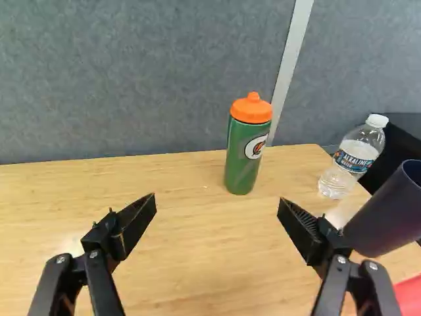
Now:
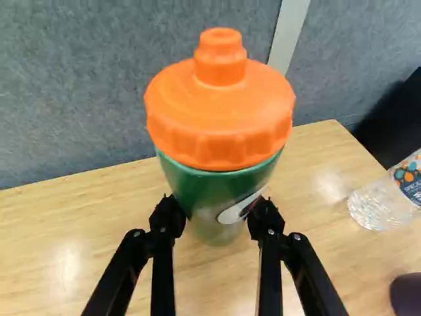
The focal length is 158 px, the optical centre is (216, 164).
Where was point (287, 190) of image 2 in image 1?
[280, 175]
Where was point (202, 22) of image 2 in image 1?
[240, 84]
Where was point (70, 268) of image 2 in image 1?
hidden
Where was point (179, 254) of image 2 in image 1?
[214, 195]
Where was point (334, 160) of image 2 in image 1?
[313, 163]
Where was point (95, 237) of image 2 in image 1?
[166, 182]
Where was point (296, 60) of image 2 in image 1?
[287, 105]
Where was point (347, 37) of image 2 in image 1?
[316, 95]
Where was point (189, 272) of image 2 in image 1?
[219, 203]
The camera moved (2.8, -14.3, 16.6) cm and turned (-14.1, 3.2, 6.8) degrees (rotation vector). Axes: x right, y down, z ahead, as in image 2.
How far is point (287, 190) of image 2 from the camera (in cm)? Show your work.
Match in image 1: (280, 175)
Lens distortion: small
Without the rotation = (280, 175) rotated by (14.1, -3.2, -6.8) degrees = (270, 129)
Shift in y = 129 - 190 = -61 px
Pixels from centre = 129 - 164 = -35 px
Depth = (focal length * move down - pixels from centre * move ahead) / shift = (158 * (-14.3) - (-35) * 16.6) / (-61) = (-2259.4 - (-581)) / (-61) = -1678.4 / (-61) = 27.5 cm
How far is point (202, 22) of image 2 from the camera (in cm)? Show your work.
Match in image 1: (240, 84)
Lens distortion: small
Without the rotation = (240, 84) rotated by (14.1, -3.2, -6.8) degrees = (221, 25)
Shift in x = 221 - 202 = 19 px
Pixels from centre = 221 - 216 = 5 px
Depth = (focal length * move right - pixels from centre * move ahead) / shift = (158 * 2.8 - 5 * 16.6) / 19 = (442.4 - 83) / 19 = 359.4 / 19 = 18.9 cm
